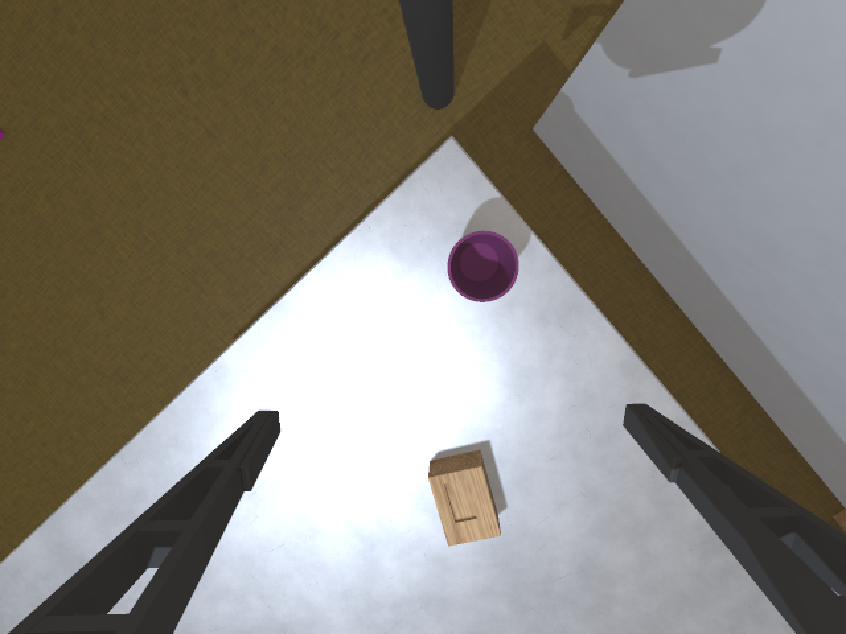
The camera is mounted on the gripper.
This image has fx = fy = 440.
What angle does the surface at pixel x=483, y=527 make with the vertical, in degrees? ~90°
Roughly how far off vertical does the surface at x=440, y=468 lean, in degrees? ~1°
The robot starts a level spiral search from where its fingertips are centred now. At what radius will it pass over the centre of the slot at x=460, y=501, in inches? ~8 in
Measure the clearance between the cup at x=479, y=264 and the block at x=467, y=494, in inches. ~6 in
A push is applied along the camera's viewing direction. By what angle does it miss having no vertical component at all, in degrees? ~79°
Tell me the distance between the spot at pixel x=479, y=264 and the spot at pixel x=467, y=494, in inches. ~9 in
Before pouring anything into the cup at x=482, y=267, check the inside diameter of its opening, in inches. ~2 in
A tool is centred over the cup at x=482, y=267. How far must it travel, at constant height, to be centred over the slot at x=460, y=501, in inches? ~9 in
